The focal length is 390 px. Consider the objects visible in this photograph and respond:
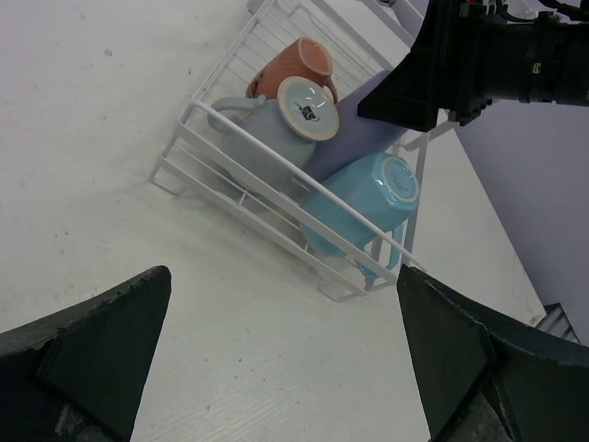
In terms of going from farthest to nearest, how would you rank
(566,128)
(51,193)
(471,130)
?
(471,130) → (566,128) → (51,193)

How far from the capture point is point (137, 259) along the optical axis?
357mm

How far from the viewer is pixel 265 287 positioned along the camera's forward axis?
1.376 ft

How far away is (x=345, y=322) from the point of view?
0.461 meters

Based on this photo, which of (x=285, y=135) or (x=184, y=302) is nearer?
(x=285, y=135)

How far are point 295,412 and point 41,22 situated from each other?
0.464 meters

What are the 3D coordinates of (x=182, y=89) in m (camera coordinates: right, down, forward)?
(-0.130, -0.152, 0.454)

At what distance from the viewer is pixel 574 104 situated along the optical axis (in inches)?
10.91

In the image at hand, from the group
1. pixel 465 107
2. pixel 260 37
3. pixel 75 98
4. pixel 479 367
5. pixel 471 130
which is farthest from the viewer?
pixel 471 130

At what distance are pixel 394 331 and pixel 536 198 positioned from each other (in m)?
0.468

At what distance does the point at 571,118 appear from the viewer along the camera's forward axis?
0.681 m

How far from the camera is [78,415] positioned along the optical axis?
0.091 metres

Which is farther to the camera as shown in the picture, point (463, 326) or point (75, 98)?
point (75, 98)

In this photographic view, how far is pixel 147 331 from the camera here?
12.9 centimetres

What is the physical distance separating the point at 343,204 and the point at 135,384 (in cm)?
23.4

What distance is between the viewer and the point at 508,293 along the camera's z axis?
26.86 inches

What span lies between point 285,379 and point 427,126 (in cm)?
27.7

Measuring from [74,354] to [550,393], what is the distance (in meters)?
0.095

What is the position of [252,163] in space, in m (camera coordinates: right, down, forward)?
(-0.038, -0.052, 0.359)

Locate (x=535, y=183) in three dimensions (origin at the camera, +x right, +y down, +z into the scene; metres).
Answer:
(0.470, -0.073, 0.747)

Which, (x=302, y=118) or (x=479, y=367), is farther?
(x=302, y=118)

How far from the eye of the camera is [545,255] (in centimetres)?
75.9

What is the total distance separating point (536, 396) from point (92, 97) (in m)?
0.434
